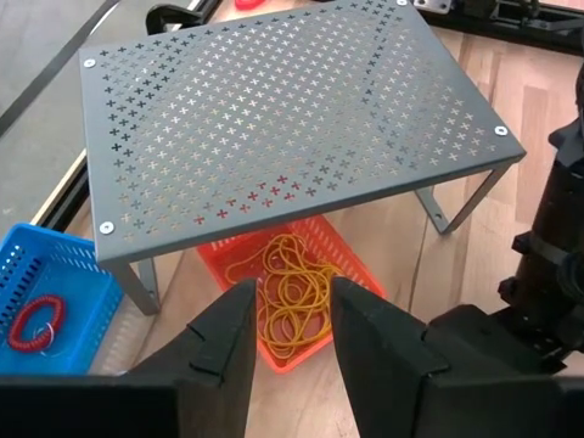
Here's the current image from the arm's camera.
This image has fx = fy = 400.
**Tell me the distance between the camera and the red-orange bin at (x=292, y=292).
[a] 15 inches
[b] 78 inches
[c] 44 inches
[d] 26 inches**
a

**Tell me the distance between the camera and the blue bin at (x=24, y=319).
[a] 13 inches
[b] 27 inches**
a

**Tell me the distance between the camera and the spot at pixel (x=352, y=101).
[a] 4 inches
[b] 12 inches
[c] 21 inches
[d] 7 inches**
b

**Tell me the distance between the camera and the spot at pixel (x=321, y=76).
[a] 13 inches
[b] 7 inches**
a

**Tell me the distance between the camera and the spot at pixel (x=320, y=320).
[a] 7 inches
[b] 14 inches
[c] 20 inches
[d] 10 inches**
b

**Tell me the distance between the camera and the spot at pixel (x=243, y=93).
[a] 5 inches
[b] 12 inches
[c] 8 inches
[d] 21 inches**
b

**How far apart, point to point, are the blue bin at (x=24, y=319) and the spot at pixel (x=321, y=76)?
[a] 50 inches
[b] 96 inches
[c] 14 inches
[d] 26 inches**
c

